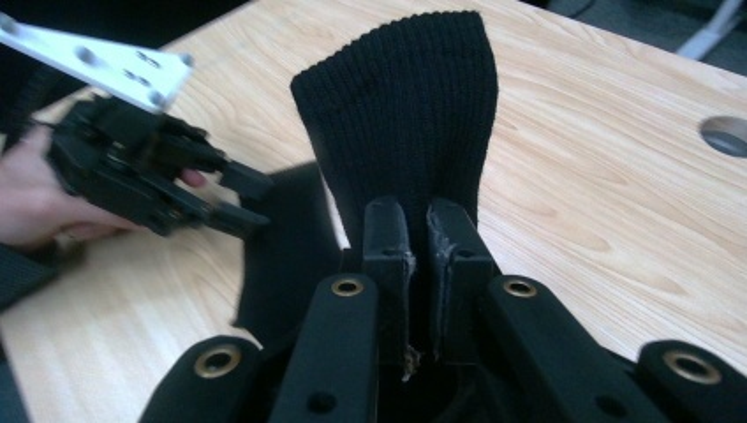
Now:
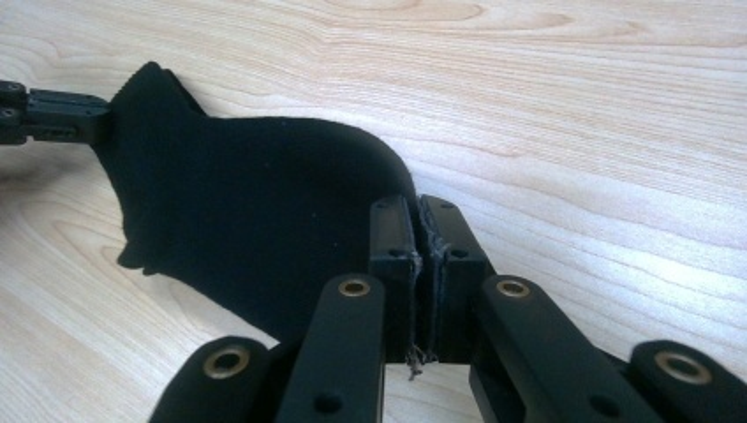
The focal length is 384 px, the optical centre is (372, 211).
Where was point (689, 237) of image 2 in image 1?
out of view
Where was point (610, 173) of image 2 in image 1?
out of view
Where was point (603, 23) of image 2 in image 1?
[711, 311]
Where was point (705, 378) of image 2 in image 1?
on the gripper
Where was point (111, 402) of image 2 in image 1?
out of view
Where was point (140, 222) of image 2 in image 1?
[269, 314]
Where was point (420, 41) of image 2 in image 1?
[546, 253]
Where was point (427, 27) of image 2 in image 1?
[555, 242]
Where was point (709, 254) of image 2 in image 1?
out of view
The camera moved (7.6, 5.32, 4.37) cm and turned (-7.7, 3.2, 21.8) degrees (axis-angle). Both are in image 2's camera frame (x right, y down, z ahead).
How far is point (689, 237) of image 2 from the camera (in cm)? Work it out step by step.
Same point in image 1: out of view, so can't triangulate
Depth ≈ 15.8 cm
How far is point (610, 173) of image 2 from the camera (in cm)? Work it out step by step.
Same point in image 1: out of view, so can't triangulate
Depth ≈ 17.7 cm
